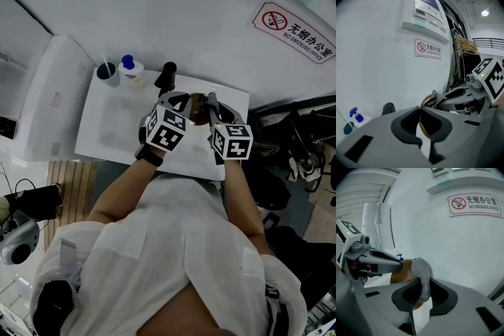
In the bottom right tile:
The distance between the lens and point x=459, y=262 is 19.1 cm.
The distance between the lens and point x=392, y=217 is 54.6 cm.
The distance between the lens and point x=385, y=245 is 57.6 cm.
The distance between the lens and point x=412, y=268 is 11.3 cm.
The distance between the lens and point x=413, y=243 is 38.9 cm.
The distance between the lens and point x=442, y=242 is 23.0 cm.
